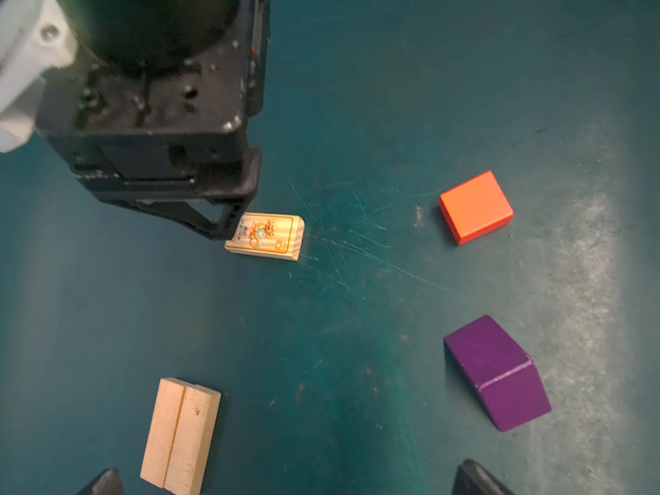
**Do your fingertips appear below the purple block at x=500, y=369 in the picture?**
Yes.

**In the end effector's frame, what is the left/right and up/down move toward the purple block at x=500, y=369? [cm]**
11.4 cm to the right; 2.5 cm down.

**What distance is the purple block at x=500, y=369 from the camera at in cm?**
17.3 cm.

